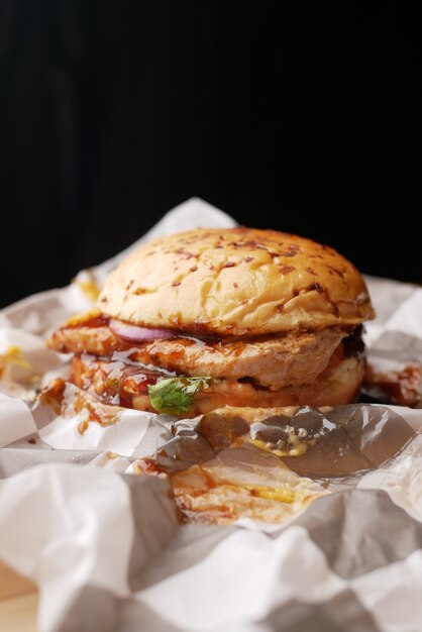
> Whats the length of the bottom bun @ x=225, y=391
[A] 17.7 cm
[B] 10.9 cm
[B] 10.9 cm
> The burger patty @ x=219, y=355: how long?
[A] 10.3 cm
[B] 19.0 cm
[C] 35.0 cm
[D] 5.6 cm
[A] 10.3 cm
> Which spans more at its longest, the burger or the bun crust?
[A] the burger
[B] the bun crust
[A] the burger
